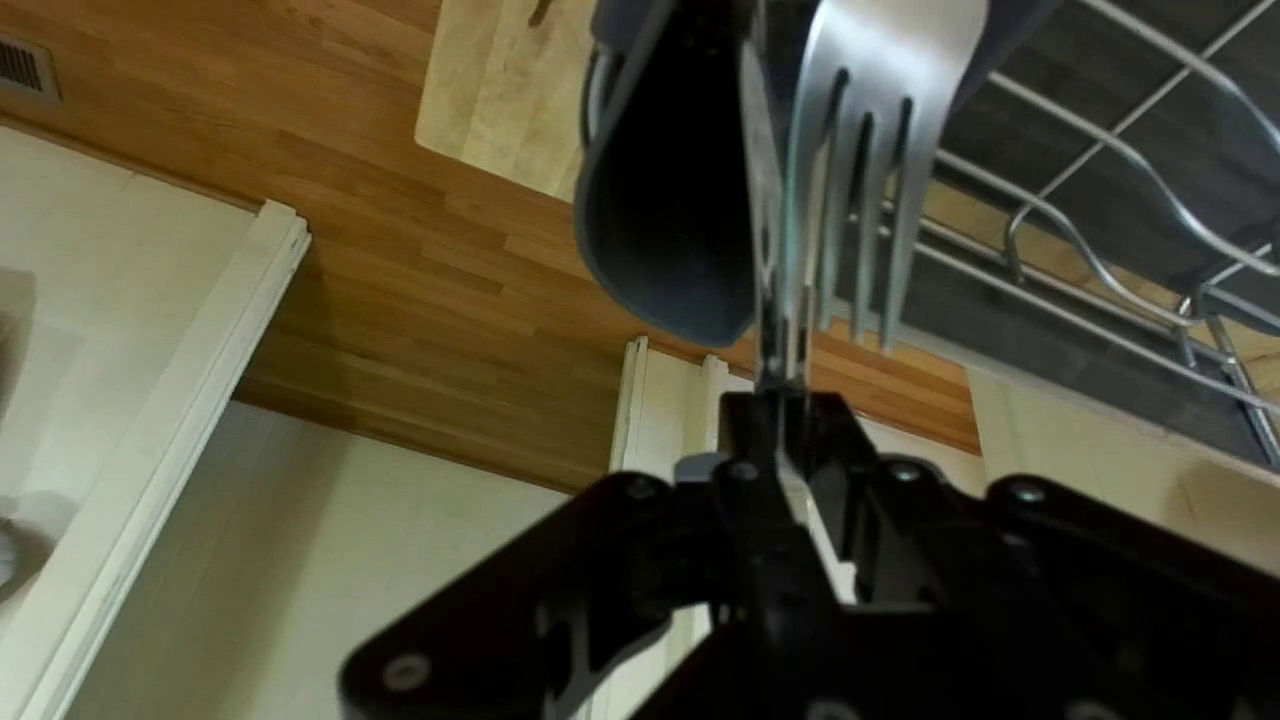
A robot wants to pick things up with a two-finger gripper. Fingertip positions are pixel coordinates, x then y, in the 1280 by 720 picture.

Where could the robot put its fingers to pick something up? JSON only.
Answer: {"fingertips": [[1142, 213], [1214, 157]]}

